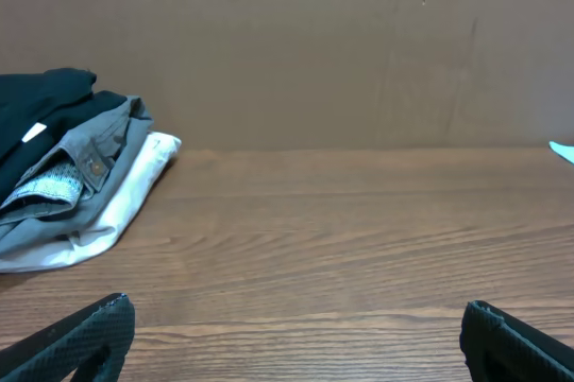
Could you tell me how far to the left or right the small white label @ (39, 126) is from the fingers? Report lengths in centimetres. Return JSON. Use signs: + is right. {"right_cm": -26.1}
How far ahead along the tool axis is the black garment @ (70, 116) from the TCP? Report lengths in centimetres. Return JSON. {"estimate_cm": 29.8}
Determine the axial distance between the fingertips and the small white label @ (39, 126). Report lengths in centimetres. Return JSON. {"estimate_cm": 26.6}
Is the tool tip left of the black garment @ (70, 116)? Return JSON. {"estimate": false}
